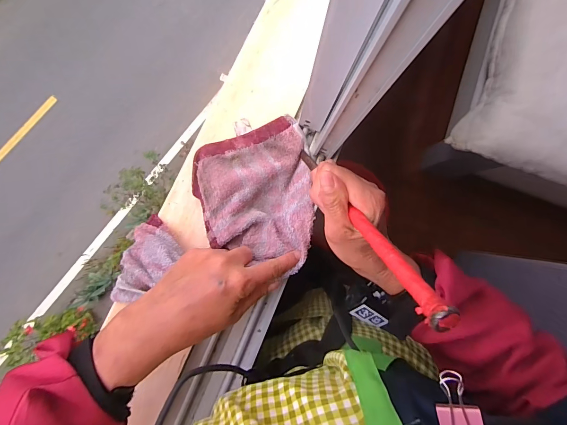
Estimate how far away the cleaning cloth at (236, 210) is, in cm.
37.9
